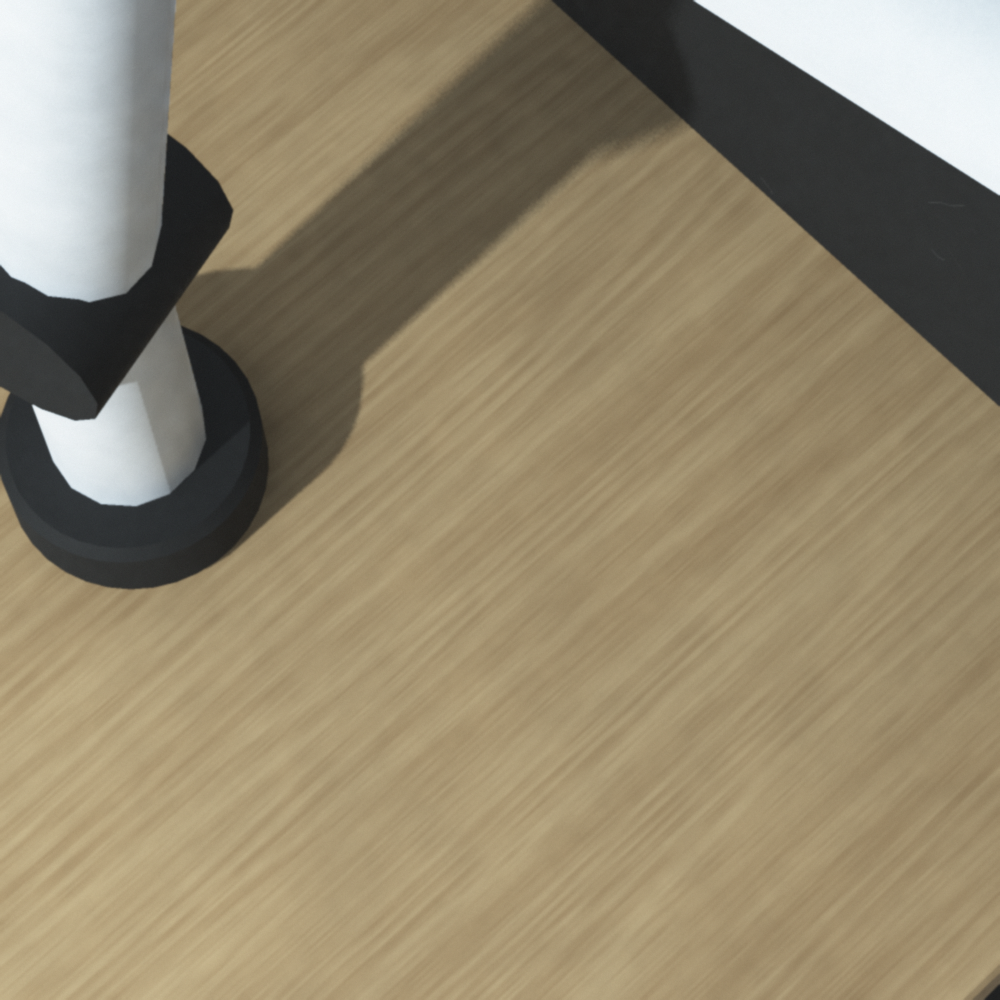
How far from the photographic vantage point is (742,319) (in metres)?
1.29

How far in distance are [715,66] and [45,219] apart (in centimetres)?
34.5

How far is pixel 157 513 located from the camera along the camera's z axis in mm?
1231

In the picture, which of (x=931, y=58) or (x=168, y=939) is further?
(x=168, y=939)

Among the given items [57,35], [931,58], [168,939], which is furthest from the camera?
[168,939]

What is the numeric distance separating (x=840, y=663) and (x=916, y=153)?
0.19 m

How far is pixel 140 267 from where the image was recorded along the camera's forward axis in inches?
42.30

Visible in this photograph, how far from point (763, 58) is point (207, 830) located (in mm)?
342

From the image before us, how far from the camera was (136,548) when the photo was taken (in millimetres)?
1227

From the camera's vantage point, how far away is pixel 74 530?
123.0 centimetres

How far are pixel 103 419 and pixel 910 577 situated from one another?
0.30 meters

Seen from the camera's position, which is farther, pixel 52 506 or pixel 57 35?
pixel 52 506

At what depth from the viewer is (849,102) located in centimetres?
119.6

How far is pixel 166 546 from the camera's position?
1.23m

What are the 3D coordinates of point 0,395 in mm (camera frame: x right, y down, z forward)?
(-189, -40, 1289)

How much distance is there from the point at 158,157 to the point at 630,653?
12.67 inches

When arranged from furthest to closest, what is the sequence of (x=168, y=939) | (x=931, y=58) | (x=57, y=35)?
(x=168, y=939) > (x=57, y=35) > (x=931, y=58)

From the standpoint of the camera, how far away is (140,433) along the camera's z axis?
1181mm

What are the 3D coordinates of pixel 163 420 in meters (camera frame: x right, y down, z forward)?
(-0.117, -0.028, 1.185)

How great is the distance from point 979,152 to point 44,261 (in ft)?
1.43

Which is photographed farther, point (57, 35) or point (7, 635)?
point (7, 635)

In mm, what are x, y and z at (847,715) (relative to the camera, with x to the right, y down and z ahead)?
(125, 78, 1232)

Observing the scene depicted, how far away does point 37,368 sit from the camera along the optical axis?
109.1 cm
